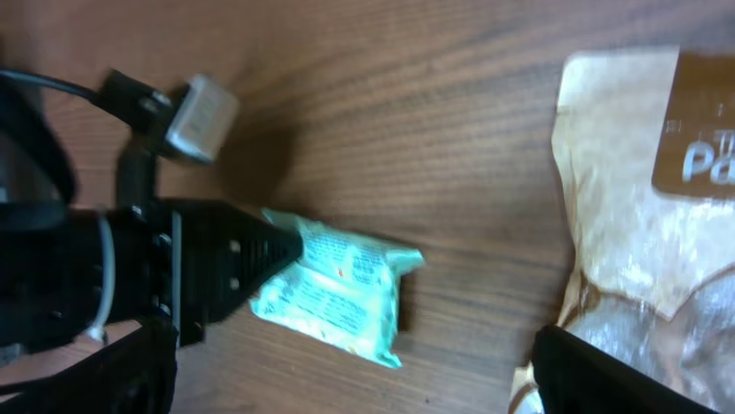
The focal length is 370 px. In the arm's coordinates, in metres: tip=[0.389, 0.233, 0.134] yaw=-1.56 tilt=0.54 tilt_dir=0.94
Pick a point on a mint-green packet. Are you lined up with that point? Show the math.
Mint-green packet: at (330, 298)
Going straight down, the gripper lands at: (469, 238)
Error right in the picture ~ -0.088 m
Error up in the picture ~ -0.046 m
Picture right, in the arm's axes = (cos(yaw), sin(yaw)) = (cos(-1.56), sin(-1.56)) = (0.011, -1.000)
Picture up, in the arm's axes = (-sin(yaw), cos(yaw)) = (1.000, 0.011)
Move = error right * picture right + error up * picture up = -0.088 * (0.011, -1.000) + (-0.046) * (1.000, 0.011) = (-0.047, 0.087) m
Goal = tip + move = (0.389, 0.233) + (-0.047, 0.087) = (0.342, 0.320) m
Distance to move = sqrt((-0.047)**2 + 0.087**2) = 0.099 m
Lined up (within 0.02 m)? 0.099 >= 0.02, so no
